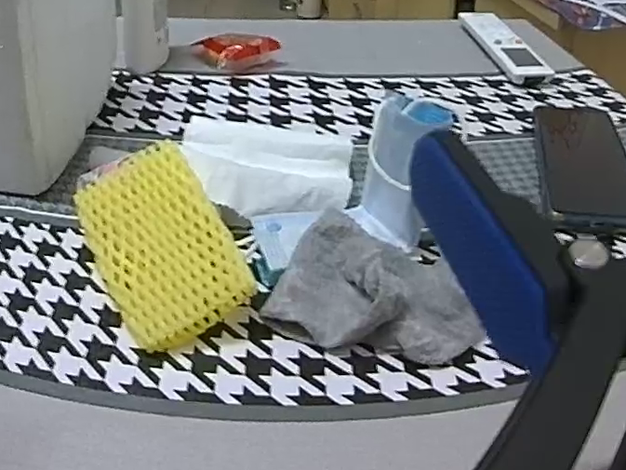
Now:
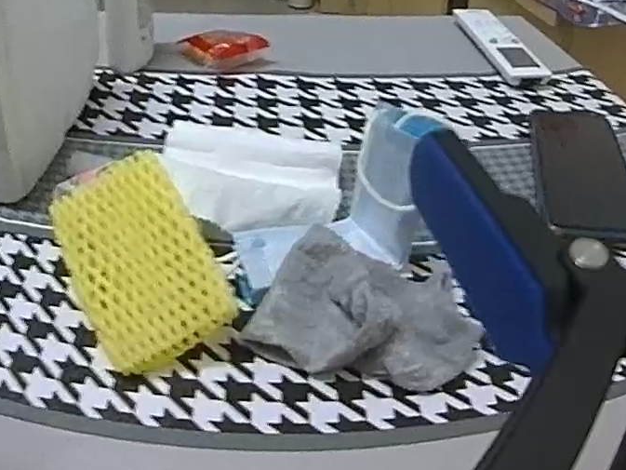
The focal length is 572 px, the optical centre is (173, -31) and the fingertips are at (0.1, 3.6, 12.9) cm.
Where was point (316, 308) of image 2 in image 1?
[331, 287]
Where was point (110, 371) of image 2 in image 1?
[134, 349]
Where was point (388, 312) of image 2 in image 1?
[399, 289]
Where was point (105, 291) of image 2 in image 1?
[129, 273]
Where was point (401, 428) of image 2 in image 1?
[414, 400]
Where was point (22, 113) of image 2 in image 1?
[47, 108]
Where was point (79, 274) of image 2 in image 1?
[104, 257]
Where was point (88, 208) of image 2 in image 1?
[112, 195]
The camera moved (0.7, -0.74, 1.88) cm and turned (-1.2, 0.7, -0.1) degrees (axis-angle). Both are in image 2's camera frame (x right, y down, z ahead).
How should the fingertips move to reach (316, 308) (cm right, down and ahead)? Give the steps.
Match in image 1: (331, 287)
Lens distortion: too large to triangulate
Depth ≈ 22.1 cm
Right of the camera ≈ 6.5 cm
Down from the camera ≈ 15.4 cm
From the fingertips = (right, down, depth) - fingertips = (6.5, 15.4, 22.1) - (0.1, 3.6, 12.9) = (6.4, 11.8, 9.2) cm
Between the fingers? no
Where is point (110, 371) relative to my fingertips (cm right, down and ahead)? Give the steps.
Match in image 1: (134, 349)
Lens distortion: too large to triangulate
Depth ≈ 21.1 cm
Right of the camera ≈ -2.9 cm
Down from the camera ≈ 18.3 cm
From the fingertips = (right, down, depth) - fingertips = (-2.9, 18.3, 21.1) - (0.1, 3.6, 12.9) = (-3.0, 14.7, 8.2) cm
Between the fingers? no
